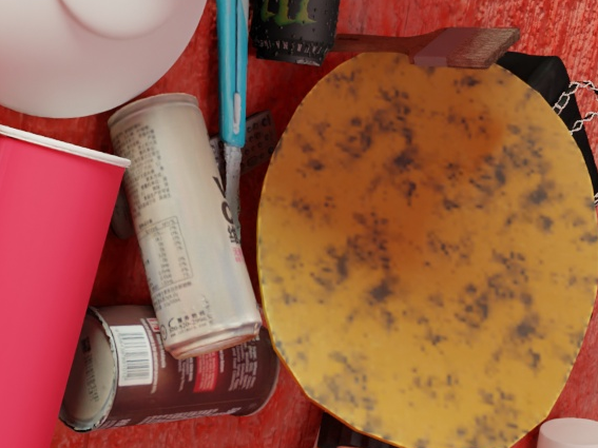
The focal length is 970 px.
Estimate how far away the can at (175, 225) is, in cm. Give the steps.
Opposite edges: (145, 98), (217, 351)
Actual size ~ 14.2 cm
Size in pixels = sqrt((217 - 145)**2 + (351 - 98)**2) = 263 px
Distance = focal length * actual size / size in pixels = 970 * 14.2 / 263 = 52.4 cm
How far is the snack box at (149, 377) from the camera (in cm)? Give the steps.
Opposite edges: (69, 374), (280, 365)
Actual size ~ 12.3 cm
Size in pixels = sqrt((280 - 69)**2 + (374 - 365)**2) = 211 px
Distance = focal length * actual size / size in pixels = 970 * 12.3 / 211 = 56.5 cm
